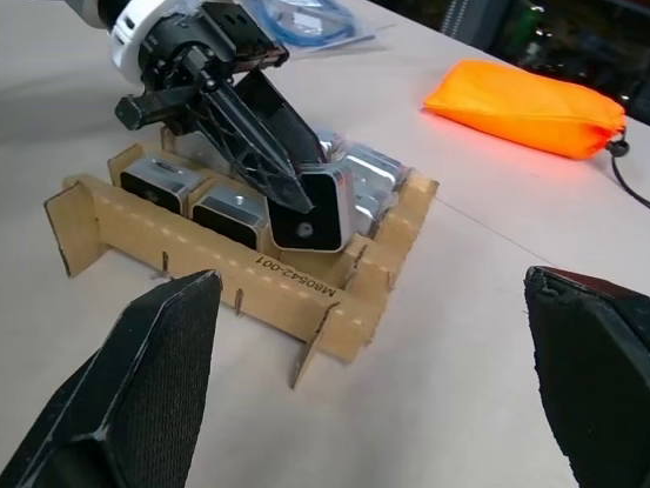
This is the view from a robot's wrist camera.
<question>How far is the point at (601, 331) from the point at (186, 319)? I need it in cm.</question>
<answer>Approximately 6.7 cm.</answer>
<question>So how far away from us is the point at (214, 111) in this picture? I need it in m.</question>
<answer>Depth: 0.213 m.</answer>
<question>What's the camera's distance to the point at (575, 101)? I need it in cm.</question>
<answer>That's 44.5 cm.</answer>
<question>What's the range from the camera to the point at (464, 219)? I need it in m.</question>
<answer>About 0.368 m.</answer>
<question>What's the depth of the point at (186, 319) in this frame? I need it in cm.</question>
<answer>It's about 8.1 cm away.</answer>
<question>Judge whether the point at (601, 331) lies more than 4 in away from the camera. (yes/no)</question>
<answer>No</answer>
